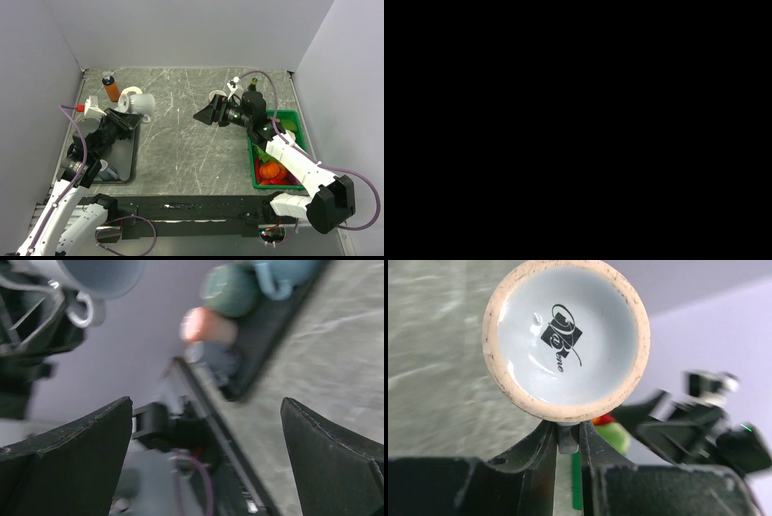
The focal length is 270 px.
Side offset from my fingertips to the handle @ <83, 310>?
1: right 110 millimetres
2: left 110 millimetres

2

how much further forward from the jaw tips to the handle @ <83, 310>
1: 173 millimetres
2: 105 millimetres

2

